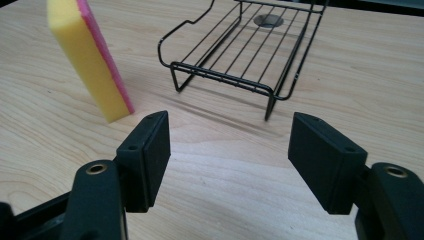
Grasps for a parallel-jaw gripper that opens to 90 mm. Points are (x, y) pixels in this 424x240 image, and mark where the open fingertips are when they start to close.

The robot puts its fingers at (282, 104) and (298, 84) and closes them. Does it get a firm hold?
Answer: No

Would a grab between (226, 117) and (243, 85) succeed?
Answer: Yes

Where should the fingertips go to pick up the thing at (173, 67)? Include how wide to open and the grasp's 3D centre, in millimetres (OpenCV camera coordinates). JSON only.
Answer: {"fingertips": [[233, 109], [236, 93]], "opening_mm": 24, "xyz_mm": [24, -19, 221]}

